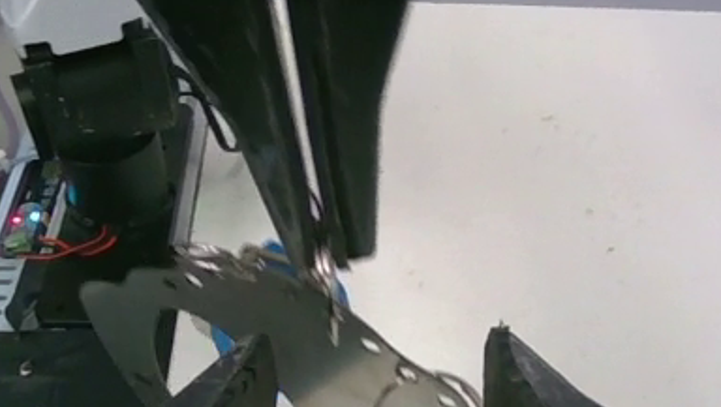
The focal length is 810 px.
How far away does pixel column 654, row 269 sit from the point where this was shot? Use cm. The camera is 51.3 centimeters from pixel column 654, row 269.
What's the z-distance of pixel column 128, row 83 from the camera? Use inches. Approximately 17.4 inches.
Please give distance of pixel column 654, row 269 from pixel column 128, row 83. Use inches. roughly 13.3 inches
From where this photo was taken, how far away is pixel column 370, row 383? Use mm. Close to 154 millimeters.
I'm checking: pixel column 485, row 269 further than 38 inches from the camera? No
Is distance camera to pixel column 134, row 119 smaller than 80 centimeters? Yes
